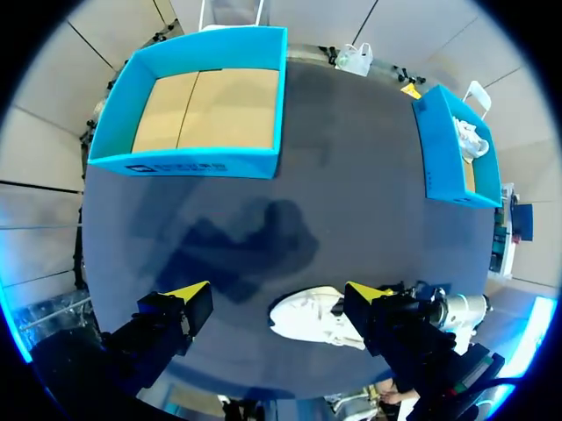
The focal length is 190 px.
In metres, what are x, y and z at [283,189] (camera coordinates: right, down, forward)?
(0.007, -0.048, 0.361)

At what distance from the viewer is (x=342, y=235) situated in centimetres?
36.9

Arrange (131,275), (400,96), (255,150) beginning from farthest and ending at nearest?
(400,96) > (131,275) > (255,150)

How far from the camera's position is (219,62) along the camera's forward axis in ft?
1.06

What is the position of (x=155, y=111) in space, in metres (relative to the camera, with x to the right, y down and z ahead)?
(-0.312, -0.260, 0.339)

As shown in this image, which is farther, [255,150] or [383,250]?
[383,250]

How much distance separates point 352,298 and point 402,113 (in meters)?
0.54

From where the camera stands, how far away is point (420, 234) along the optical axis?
15.09 inches

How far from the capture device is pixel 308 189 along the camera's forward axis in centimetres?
36.5

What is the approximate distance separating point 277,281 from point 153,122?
1.565 ft

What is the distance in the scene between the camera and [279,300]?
360mm

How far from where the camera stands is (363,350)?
0.37 meters

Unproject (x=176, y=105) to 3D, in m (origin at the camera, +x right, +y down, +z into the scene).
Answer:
(-0.248, -0.264, 0.343)

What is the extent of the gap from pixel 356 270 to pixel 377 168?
23.4 centimetres

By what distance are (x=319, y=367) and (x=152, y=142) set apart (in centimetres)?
70.6

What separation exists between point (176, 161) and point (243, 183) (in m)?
0.14

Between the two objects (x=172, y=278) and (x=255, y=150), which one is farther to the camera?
(x=172, y=278)

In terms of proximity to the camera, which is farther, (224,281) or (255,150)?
(224,281)

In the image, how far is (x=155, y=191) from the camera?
344 millimetres

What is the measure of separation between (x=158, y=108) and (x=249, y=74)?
0.806 ft

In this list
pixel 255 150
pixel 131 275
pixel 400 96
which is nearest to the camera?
pixel 255 150

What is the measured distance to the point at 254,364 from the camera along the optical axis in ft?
1.16

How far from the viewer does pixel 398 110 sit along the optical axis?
15.05 inches
